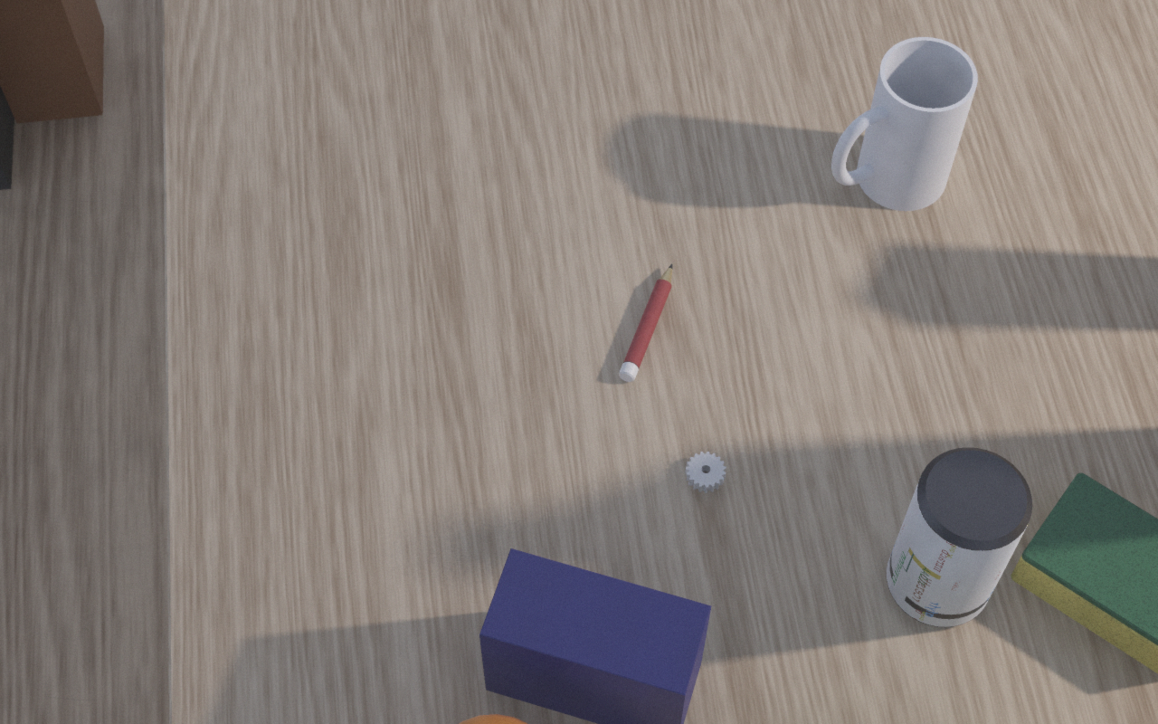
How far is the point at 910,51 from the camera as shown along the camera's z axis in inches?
46.93

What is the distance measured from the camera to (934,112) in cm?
115.3

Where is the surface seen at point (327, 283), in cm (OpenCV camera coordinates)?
(-17.6, -5.5, 121.3)

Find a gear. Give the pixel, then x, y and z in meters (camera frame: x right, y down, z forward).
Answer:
[702, 478], at (0.080, 0.076, 1.127)

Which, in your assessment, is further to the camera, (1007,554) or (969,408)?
(969,408)

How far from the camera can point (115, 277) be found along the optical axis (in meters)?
2.062

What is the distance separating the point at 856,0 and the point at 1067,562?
0.504m

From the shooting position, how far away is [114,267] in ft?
6.788

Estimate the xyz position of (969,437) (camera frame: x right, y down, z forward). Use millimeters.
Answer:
(260, 50, 1153)

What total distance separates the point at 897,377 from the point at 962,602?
0.617 ft

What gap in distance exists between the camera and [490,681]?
1.043 meters

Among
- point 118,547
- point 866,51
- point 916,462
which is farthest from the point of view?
point 118,547

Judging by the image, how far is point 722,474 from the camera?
1128 millimetres

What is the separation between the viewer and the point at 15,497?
1.911 m

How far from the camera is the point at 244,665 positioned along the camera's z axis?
3.504 feet

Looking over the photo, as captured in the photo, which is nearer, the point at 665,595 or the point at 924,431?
the point at 665,595

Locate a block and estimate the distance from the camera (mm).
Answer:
[591, 643], 980 mm

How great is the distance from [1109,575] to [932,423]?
159mm

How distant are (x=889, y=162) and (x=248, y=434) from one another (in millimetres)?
479
